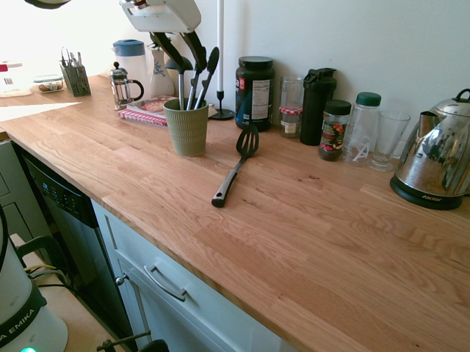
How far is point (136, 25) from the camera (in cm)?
62.7
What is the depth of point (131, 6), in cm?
58.4
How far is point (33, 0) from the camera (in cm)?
45.3
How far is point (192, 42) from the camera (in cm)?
58.6
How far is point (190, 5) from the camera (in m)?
0.51
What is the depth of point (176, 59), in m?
0.68
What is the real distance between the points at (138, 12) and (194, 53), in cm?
13.3
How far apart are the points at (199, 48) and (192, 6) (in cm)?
10.2
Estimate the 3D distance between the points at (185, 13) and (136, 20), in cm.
17.0
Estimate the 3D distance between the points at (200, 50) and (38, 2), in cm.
28.2
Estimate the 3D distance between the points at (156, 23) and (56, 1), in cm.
17.4
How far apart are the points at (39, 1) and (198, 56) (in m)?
0.28
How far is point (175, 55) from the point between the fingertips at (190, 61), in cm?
4.1
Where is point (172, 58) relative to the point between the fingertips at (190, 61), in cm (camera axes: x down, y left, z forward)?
-1.2, 4.2, 1.0
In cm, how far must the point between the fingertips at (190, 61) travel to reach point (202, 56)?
4.8
